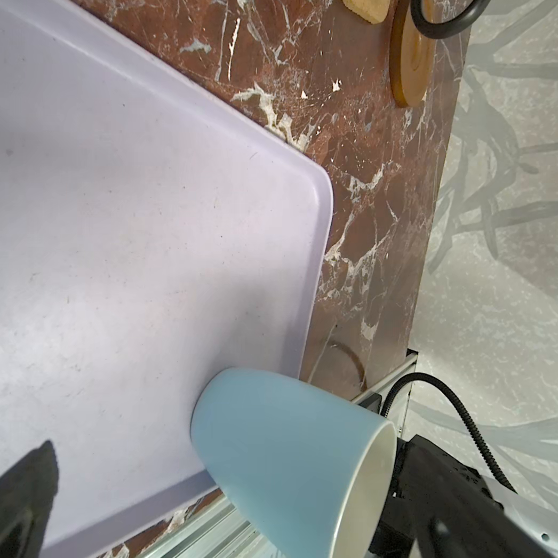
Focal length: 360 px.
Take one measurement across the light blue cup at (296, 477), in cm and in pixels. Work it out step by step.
True span ~ 12.2 cm
Opposite edges: (191, 430), (380, 514)
Span in pixels = sqrt((380 - 191)**2 + (514 - 430)**2) = 207 px
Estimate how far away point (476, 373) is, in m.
0.637
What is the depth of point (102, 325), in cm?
17.1
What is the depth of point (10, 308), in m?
0.140
